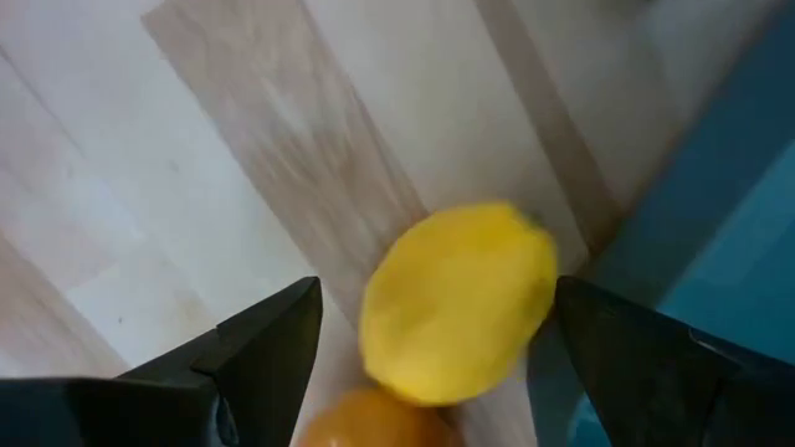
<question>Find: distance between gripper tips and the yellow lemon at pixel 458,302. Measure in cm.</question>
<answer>Something like 0.6 centimetres.</answer>
